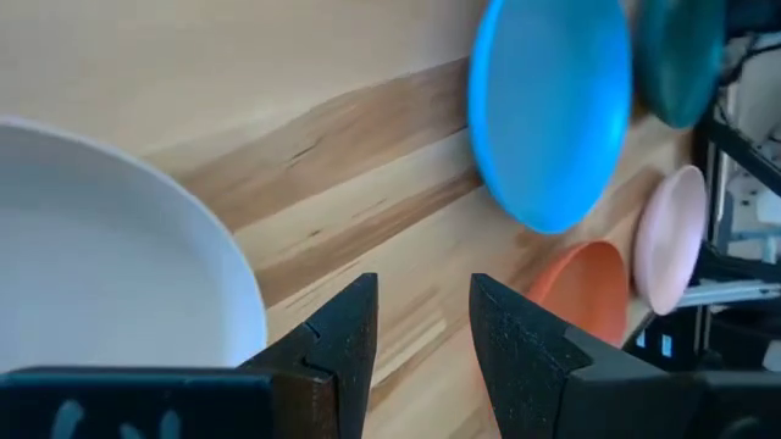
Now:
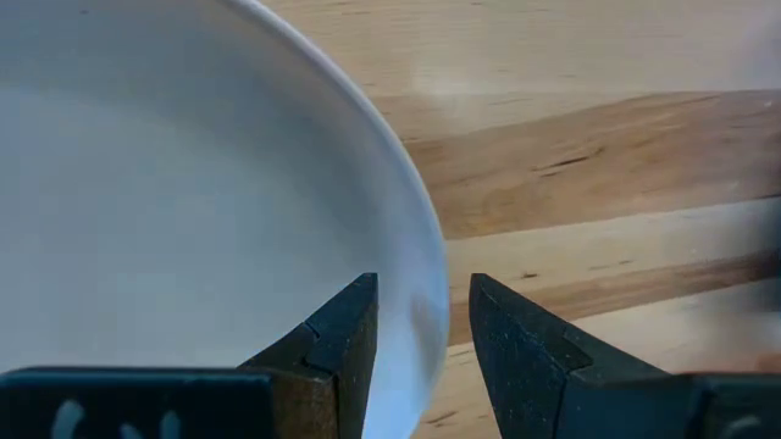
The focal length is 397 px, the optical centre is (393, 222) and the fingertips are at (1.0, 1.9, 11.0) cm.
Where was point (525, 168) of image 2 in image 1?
[274, 165]
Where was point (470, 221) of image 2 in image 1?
[252, 210]
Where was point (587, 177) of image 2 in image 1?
[321, 157]
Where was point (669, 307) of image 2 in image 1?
[431, 222]
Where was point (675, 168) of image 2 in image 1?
[380, 134]
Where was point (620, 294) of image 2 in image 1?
[388, 225]
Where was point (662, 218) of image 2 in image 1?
[391, 165]
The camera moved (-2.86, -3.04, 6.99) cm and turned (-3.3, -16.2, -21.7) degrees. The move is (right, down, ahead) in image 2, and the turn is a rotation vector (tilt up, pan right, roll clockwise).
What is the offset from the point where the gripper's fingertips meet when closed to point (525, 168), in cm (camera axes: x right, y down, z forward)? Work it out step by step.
Match in image 1: (274, 165)
Lens distortion: small
Corrected for the turn = (274, 165) rotated by (3.3, 16.2, 21.7) degrees = (419, 126)
Parallax in x = 419 - 525 = -106 px
Pixels from centre = 419 - 393 = 26 px
Depth = (focal length · move right - pixels from centre · move ahead) / parallax = (397 · (-2.86) - 26 · 6.99) / (-106) = (-1135.42 - 181.74) / (-106) = -1317.16 / (-106) = 12.4 cm
Right of the camera = (x - centre x) · depth / focal length = (525 - 393) · 12.4 / 397 = 4.1 cm
Down from the camera = (y - centre y) · depth / focal length = (168 - 222) · 12.4 / 397 = -1.7 cm
From the fingertips = (right, down, depth) - fingertips = (4.1, -1.7, 12.4) - (1.0, 1.9, 11.0) = (3.1, -3.6, 1.4) cm
If I closed now, would that point be between the fingertips? no
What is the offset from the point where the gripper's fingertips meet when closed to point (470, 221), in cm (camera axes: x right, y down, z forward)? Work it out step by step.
Match in image 1: (252, 210)
Lens distortion: small
Corrected for the turn = (252, 210) rotated by (3.3, 16.2, 21.7) degrees = (384, 160)
Parallax in x = 384 - 470 = -86 px
Pixels from centre = 384 - 393 = -9 px
Depth = (focal length · move right - pixels from centre · move ahead) / parallax = (397 · (-2.86) - (-9) · 6.99) / (-86) = (-1135.42 - (-62.91)) / (-86) = -1072.51 / (-86) = 12.5 cm
Right of the camera = (x - centre x) · depth / focal length = (470 - 393) · 12.5 / 397 = 2.4 cm
Down from the camera = (y - centre y) · depth / focal length = (221 - 222) · 12.5 / 397 = 0.0 cm
From the fingertips = (right, down, depth) - fingertips = (2.4, 0.0, 12.5) - (1.0, 1.9, 11.0) = (1.4, -1.9, 1.5) cm
If I closed now, would that point be between the fingertips? no
